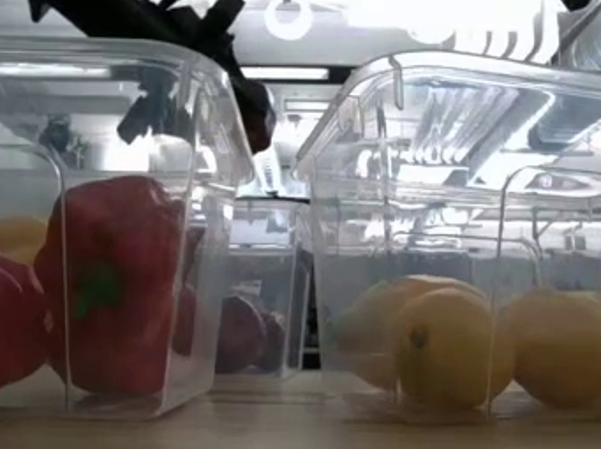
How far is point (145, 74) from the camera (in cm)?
53.9
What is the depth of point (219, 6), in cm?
48.9
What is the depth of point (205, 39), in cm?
50.3
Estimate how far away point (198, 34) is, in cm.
50.2
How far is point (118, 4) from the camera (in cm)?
50.7
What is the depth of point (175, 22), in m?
0.548
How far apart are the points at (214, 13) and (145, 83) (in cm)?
10.2
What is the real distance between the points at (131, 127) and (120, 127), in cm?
1.4
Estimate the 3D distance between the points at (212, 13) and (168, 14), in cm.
8.2
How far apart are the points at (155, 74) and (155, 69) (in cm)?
0.5
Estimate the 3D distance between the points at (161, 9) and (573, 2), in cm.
37.9
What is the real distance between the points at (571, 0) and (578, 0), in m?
0.007
